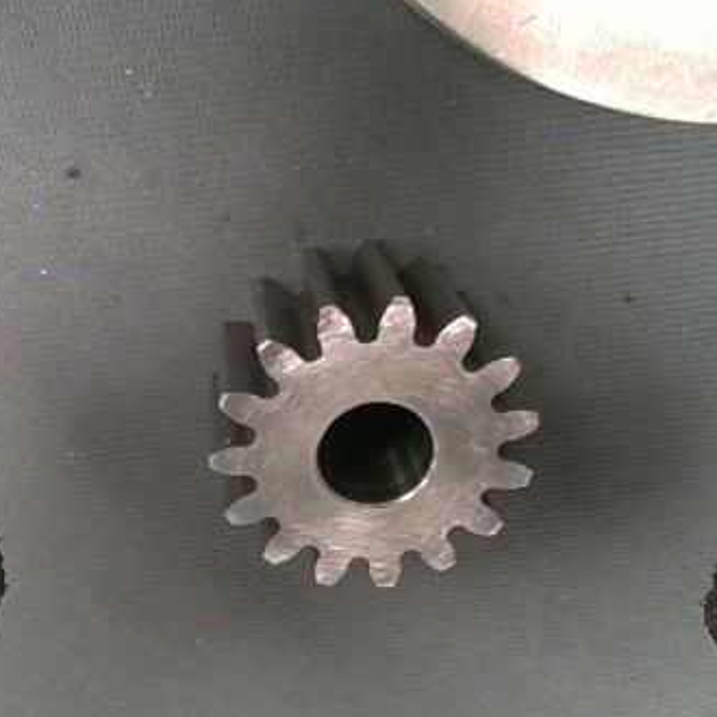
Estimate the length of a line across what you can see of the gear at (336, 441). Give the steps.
Physical size: about 3.9 cm
Edge pixels: (241, 525), (476, 321)
Size in the image = sqrt((476 - 241)^2 + (525 - 321)^2) = 311 px
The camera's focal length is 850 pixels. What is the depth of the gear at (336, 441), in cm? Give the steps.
Depth = focal length * physical size / size in the image = 850 * 3.9 / 311 = 10.7 cm
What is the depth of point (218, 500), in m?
0.14
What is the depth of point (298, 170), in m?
0.12
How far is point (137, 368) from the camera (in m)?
0.12
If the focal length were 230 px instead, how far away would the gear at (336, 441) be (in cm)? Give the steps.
Depth = focal length * physical size / size in the image = 230 * 3.9 / 311 = 2.9 cm
